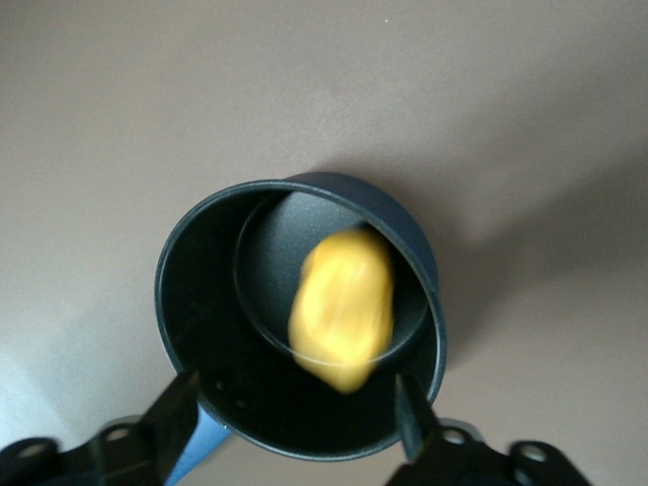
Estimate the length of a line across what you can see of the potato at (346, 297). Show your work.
Actual size ≈ 11.1 cm
Edge pixels: (328, 384), (362, 228)
Size in the image = sqrt((362 - 328)^2 + (384 - 228)^2) = 160 px
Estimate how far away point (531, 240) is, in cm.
24.7
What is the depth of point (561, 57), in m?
0.216
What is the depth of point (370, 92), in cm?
25.1
